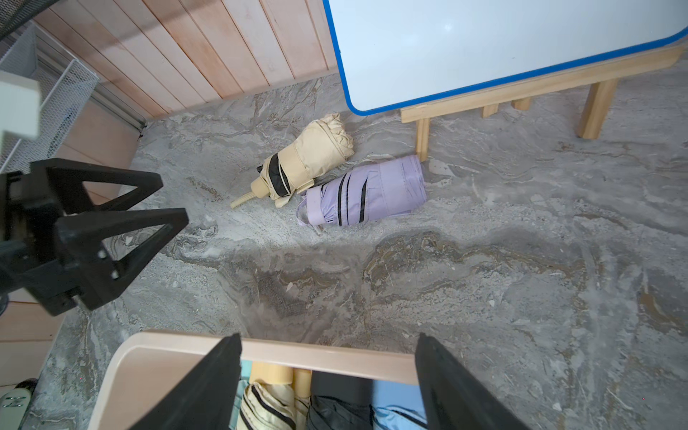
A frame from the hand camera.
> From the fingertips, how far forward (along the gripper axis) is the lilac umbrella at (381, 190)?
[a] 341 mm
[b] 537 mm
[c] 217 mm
c
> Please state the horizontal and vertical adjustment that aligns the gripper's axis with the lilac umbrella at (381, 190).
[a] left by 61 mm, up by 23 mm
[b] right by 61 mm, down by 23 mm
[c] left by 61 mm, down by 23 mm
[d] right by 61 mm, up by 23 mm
b
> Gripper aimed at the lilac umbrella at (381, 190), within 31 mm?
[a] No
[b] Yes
a
